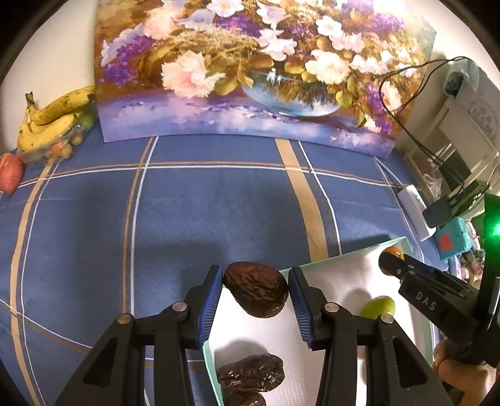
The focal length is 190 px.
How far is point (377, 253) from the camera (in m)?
0.228
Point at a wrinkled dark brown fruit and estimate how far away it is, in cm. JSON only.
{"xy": [257, 286], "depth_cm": 10.5}
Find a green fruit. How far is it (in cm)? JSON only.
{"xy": [381, 305], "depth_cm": 16.0}
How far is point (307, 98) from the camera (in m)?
0.247
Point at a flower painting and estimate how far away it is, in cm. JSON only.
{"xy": [296, 69], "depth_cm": 20.7}
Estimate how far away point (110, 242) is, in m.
0.164
